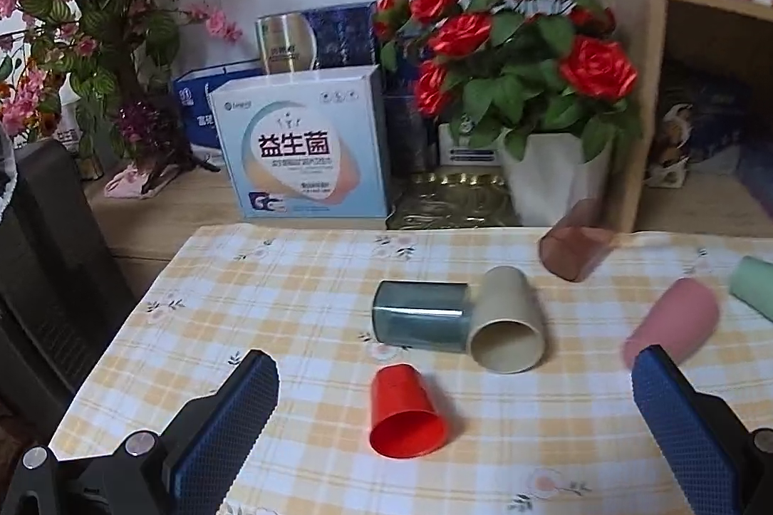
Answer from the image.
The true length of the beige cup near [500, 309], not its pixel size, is 0.11m.
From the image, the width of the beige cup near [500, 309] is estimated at 0.07m.
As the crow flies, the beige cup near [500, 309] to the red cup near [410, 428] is 0.14m.
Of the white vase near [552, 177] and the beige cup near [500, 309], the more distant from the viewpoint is the white vase.
